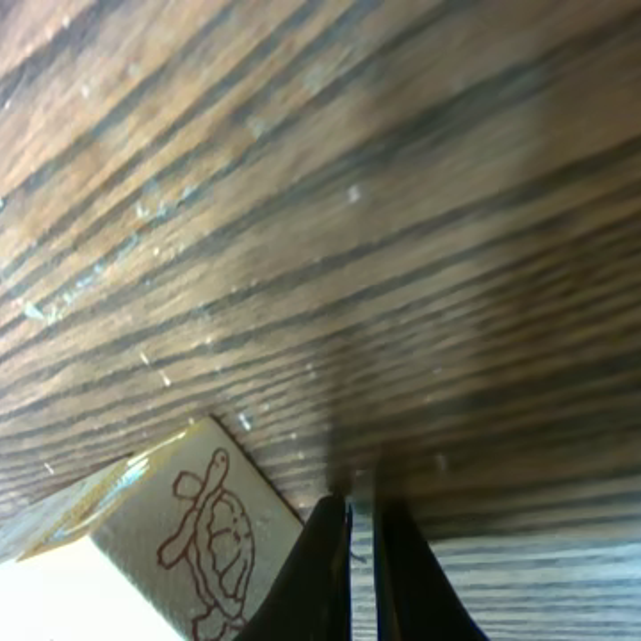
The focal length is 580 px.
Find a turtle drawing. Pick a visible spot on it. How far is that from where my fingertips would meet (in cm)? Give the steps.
Where the fingertips would meet: at (378, 529), depth: about 9.5 cm
Turtle drawing: at (209, 543), depth: about 9.3 cm
Ahead = object depth - fingertip depth = 9.3 - 9.5 = -0.2 cm
Right of the fingertips: about -2.7 cm
Down from the fingertips: about 0.2 cm
Straight-line distance = sqrt(ahead^2 + right^2 + down^2) = sqrt((-0.2)^2 + (-2.7)^2 + 0.2^2) = 2.7 cm
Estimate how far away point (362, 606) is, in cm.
11.4
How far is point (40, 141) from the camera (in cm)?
8.8
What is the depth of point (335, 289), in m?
0.08
